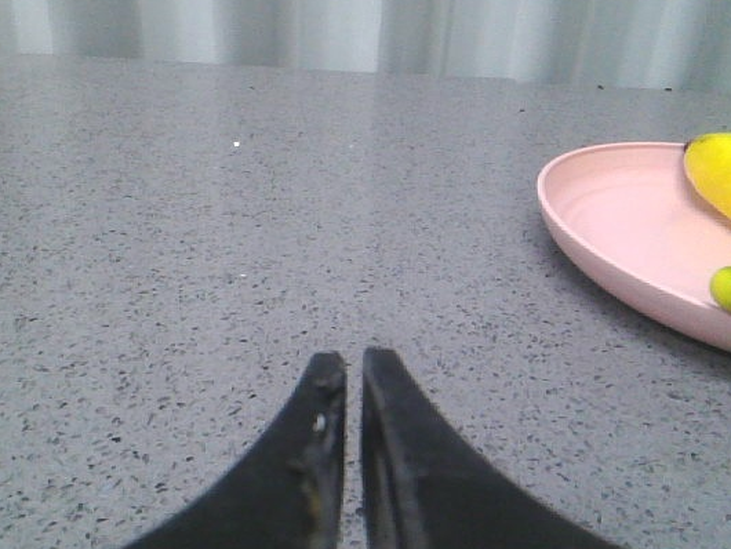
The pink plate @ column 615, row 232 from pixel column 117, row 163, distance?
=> Approx. 27 cm
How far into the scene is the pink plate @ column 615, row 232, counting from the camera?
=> Approx. 34 cm
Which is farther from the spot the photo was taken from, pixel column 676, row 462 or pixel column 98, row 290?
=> Pixel column 98, row 290
